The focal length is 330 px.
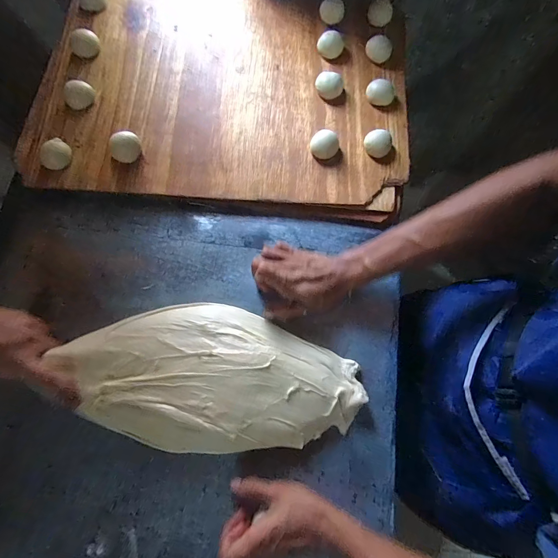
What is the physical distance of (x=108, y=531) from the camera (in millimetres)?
399

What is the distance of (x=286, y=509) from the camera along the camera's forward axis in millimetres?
367

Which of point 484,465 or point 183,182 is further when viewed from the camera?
point 183,182

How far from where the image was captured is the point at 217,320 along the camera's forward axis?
1.477 ft

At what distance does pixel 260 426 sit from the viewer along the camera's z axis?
40.5 cm

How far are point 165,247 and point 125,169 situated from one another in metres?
0.140

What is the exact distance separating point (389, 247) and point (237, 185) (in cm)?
24.7

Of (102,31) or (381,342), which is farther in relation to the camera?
(102,31)

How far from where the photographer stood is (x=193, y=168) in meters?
0.518

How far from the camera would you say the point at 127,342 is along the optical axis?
438 mm

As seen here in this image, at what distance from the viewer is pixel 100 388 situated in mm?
417

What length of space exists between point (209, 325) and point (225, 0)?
637mm

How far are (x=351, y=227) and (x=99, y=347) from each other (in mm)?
400

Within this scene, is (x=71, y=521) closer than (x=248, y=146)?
Yes

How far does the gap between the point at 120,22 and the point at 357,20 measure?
0.434 meters

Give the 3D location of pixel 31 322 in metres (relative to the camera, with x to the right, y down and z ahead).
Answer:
(-0.320, 0.056, 0.426)

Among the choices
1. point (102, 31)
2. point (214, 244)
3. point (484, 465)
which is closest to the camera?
point (484, 465)

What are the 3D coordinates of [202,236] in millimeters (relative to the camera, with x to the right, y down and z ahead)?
(-118, -65, 506)

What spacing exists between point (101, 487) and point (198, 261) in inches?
12.45

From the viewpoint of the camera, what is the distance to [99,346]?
435 mm

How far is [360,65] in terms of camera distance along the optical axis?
1.846 ft

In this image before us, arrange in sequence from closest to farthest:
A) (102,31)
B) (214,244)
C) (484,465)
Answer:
(484,465) → (214,244) → (102,31)

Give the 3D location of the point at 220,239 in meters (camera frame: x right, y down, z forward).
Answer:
(-0.090, -0.061, 0.505)
